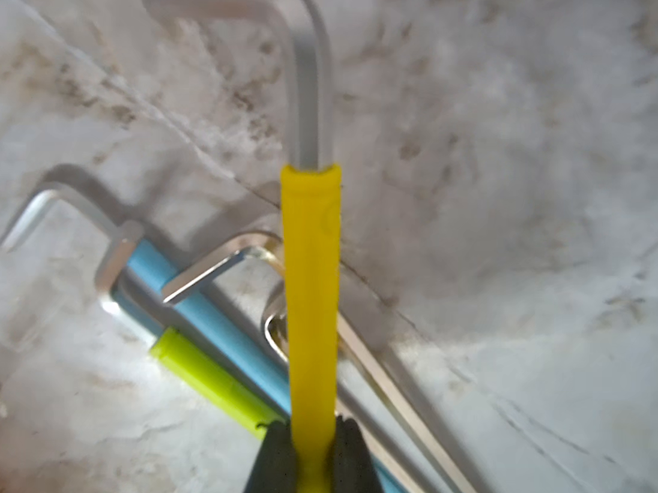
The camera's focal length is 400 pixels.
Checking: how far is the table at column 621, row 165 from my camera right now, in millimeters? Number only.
90
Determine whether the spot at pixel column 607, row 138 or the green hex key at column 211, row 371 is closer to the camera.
spot at pixel column 607, row 138
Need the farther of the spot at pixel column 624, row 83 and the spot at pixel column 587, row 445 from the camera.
spot at pixel column 587, row 445
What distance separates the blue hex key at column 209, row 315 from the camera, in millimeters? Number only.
105
